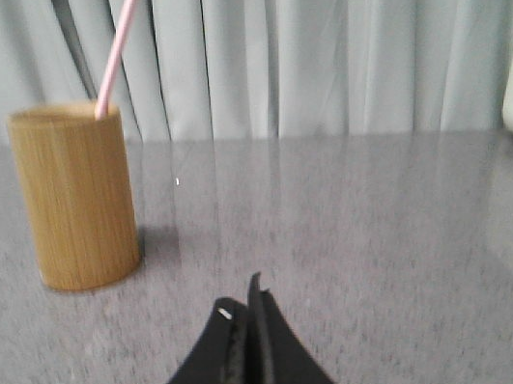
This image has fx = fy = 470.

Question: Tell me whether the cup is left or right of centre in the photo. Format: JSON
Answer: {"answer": "left"}

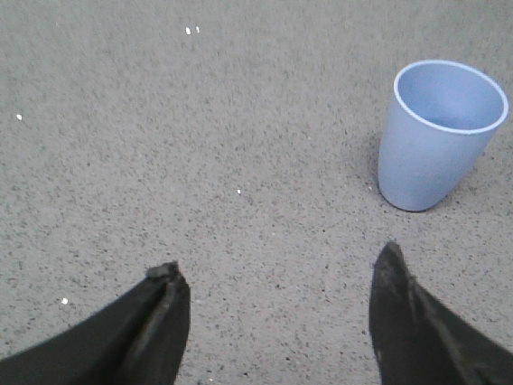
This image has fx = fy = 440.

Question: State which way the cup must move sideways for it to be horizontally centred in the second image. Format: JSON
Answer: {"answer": "left"}

